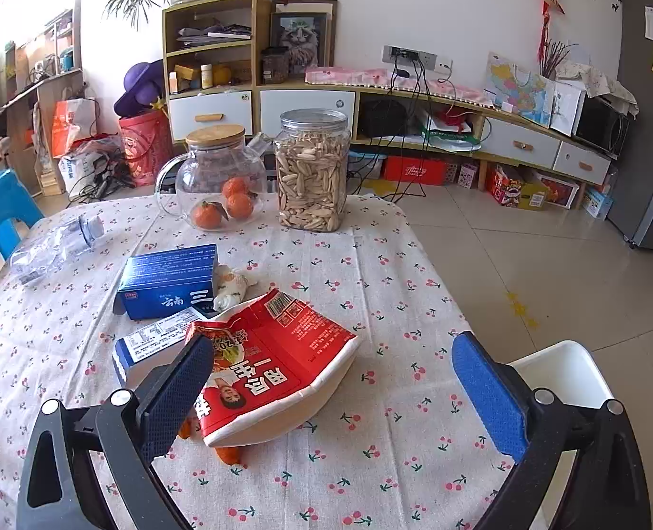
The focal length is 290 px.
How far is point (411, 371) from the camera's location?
0.241 meters

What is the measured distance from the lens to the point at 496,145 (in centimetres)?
105.4

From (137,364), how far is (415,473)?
22.4 centimetres

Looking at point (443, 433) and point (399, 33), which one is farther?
point (399, 33)

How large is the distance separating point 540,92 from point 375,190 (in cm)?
106.4

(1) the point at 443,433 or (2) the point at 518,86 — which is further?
(2) the point at 518,86

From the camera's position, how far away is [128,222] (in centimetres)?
38.6

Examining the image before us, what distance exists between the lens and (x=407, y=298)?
12.29 inches

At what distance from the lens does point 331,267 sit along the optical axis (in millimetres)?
339

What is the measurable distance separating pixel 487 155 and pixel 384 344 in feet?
3.910

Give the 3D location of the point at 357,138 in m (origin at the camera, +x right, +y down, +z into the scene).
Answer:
(0.120, -0.500, 1.089)

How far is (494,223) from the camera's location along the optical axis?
40.64 inches

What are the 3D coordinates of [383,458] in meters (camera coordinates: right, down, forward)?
(0.041, 0.144, 0.181)

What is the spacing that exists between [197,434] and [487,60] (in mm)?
1651

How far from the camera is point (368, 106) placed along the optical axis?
103.3 centimetres

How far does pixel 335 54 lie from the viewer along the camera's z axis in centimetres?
107.8

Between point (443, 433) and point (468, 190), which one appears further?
point (468, 190)

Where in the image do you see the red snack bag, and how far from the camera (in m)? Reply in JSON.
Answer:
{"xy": [273, 363], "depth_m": 0.204}
